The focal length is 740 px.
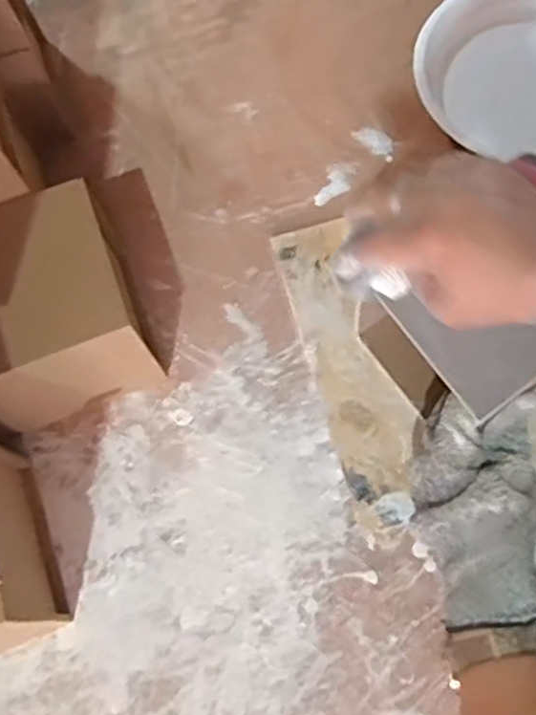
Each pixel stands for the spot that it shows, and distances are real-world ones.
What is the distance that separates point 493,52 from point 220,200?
0.877 ft

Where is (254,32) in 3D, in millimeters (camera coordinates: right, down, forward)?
(-12, -289, 636)

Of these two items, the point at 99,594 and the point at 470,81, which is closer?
the point at 99,594

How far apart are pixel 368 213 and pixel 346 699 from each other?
0.997ft

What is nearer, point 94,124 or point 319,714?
point 319,714

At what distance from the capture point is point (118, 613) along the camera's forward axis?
51.3cm

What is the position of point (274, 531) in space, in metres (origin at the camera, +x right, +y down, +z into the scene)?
(0.005, 0.117, 0.519)

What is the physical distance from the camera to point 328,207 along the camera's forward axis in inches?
23.10

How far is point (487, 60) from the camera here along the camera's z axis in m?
0.607

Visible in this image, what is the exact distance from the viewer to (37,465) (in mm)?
542

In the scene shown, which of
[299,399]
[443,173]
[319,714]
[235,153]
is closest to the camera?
[443,173]

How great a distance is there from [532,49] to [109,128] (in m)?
0.362

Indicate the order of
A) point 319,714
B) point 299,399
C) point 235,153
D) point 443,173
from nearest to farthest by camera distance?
point 443,173, point 319,714, point 299,399, point 235,153

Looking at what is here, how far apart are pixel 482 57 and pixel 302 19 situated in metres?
0.161

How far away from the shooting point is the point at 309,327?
0.549 m

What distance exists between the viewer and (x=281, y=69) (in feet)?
2.050

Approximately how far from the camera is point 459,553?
423 mm

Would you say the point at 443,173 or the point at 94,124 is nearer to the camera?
the point at 443,173

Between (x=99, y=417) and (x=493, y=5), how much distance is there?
1.455 ft

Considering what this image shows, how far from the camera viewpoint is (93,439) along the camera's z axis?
54.9cm

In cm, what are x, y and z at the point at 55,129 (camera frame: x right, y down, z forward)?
(-17.6, -19.0, 61.0)

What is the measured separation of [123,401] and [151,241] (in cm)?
12.9

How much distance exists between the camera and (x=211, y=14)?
64.6 centimetres
